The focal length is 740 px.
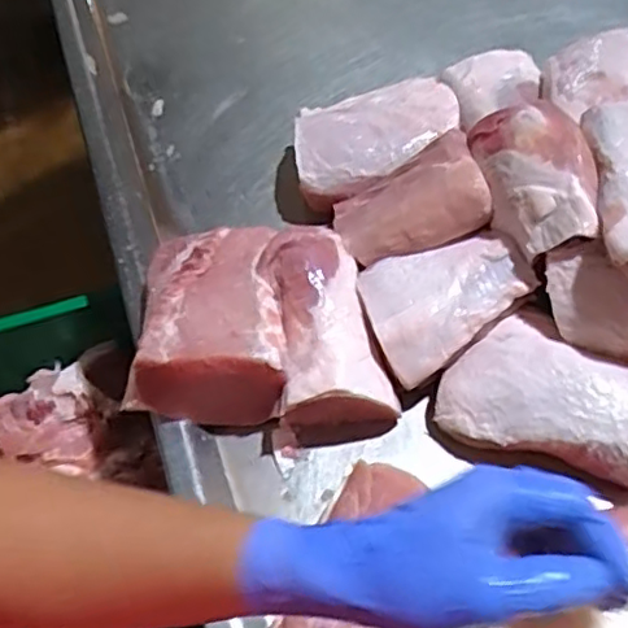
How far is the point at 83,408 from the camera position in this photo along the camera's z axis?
810mm

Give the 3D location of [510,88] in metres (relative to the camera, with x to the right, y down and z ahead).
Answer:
(0.195, -0.222, 0.731)

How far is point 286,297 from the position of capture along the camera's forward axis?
2.017ft

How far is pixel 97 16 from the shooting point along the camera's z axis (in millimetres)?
951

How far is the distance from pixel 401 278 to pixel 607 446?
211mm

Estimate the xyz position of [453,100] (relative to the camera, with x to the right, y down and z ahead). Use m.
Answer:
(0.138, -0.210, 0.731)

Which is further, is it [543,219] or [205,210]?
[205,210]

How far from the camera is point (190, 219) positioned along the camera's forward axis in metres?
0.761

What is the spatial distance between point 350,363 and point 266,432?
10.0 cm

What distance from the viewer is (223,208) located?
0.765 meters

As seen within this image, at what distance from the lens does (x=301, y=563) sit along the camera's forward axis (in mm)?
320

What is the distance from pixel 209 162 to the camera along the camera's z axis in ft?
2.638

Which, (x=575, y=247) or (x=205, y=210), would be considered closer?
(x=575, y=247)

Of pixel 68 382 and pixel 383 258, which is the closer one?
pixel 383 258

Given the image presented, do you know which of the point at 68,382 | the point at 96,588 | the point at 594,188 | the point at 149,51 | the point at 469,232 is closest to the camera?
the point at 96,588

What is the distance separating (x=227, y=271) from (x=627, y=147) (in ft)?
1.104

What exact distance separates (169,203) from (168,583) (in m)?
0.503

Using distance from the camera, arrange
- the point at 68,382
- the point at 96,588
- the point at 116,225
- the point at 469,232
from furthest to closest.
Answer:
1. the point at 68,382
2. the point at 116,225
3. the point at 469,232
4. the point at 96,588

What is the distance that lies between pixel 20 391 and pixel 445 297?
527 millimetres

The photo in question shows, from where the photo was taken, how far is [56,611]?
341mm

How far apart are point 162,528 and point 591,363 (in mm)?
368

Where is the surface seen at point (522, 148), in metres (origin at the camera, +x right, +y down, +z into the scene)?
(0.167, -0.133, 0.592)

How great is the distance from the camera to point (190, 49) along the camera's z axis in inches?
35.82
